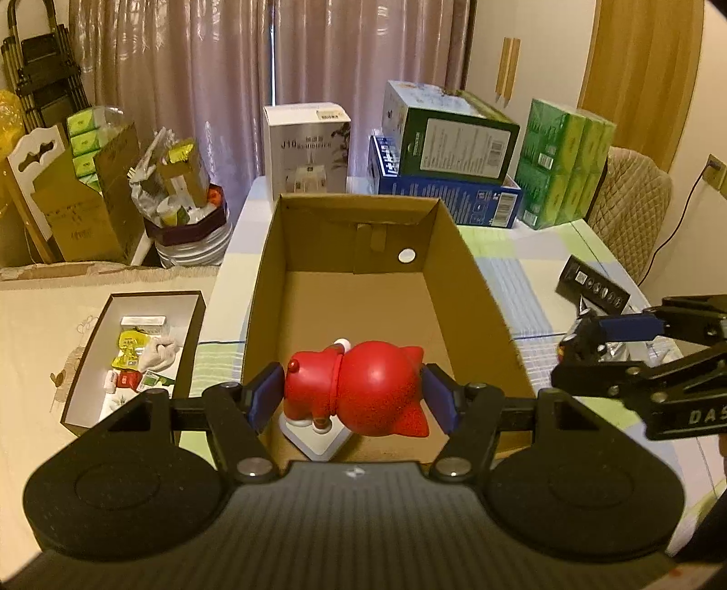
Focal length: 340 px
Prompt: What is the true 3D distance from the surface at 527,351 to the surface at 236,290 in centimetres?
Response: 41.5

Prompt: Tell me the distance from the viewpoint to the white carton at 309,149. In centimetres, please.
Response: 51.5

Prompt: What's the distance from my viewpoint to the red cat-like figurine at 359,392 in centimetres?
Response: 13.4

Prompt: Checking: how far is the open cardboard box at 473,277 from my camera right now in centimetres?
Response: 33.3

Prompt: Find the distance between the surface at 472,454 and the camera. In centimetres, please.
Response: 6.3

